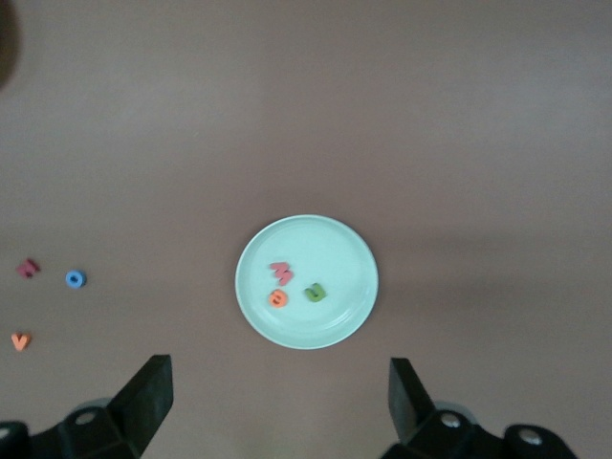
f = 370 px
Is the blue plate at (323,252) positioned to the left or right of the gripper in this frame?

Measured against the claw, the blue plate lies right.

What's the distance to the blue plate from the camera position (centimetres)?

Judging by eye, the blue plate is 52.9 cm from the camera.

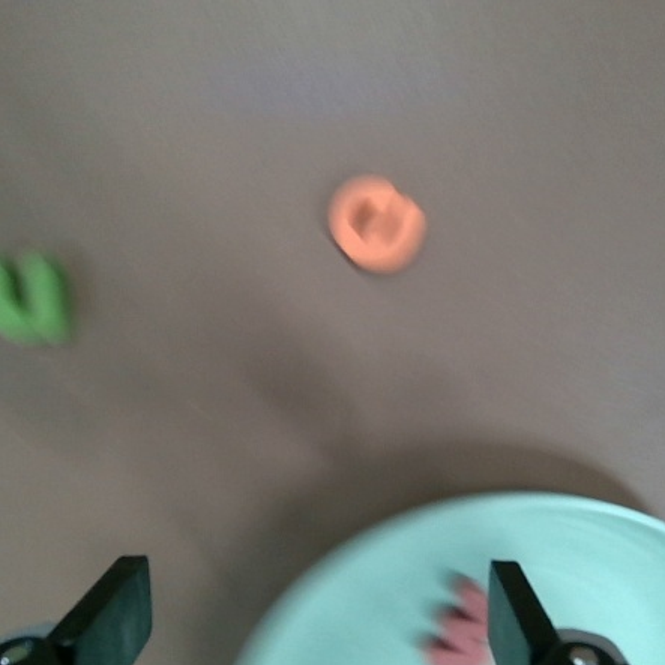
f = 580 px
What's the distance to the blue plate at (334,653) from the camera position (centimetres)?

Judging by eye, the blue plate is 21.7 cm from the camera.

